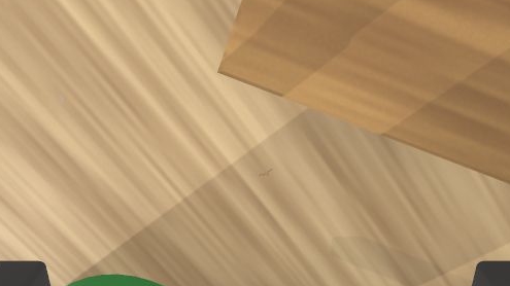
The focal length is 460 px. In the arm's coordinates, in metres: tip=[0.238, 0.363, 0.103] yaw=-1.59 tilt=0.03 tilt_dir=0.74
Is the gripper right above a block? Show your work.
Block: at (434, 73)
Where the gripper would land: (264, 162)
Offset right in the picture ≈ 0.031 m
Offset up in the picture ≈ 0.038 m
Picture right, in the arm's axes = (cos(yaw), sin(yaw)) = (cos(-1.59), sin(-1.59)) = (-0.019, -1.000)
Picture up, in the arm's axes = (-sin(yaw), cos(yaw)) = (1.000, -0.019)
Move = offset right · picture right + offset up · picture up = 0.031 · (-0.019, -1.000) + 0.038 · (1.000, -0.019) = (0.037, -0.032) m
New position = tip + move = (0.238, 0.363) + (0.037, -0.032) = (0.275, 0.331) m
Distance to move = √(0.037² + (-0.032)²) = 0.049 m
Lined up (within 0.02 m)? 0.049 ≥ 0.02, so no
